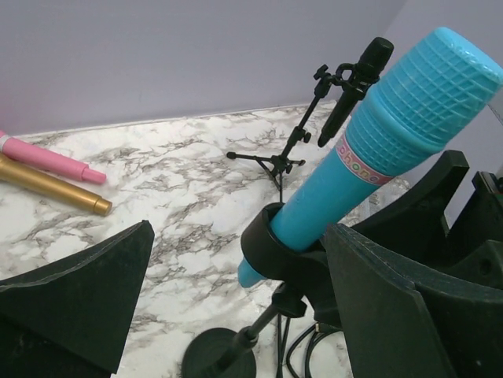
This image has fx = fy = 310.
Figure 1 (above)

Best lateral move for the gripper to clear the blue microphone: left.
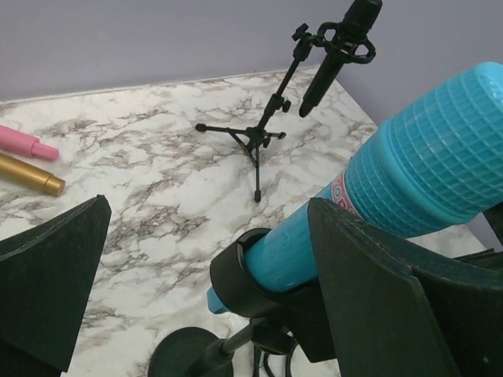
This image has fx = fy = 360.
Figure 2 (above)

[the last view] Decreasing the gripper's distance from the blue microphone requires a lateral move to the right.
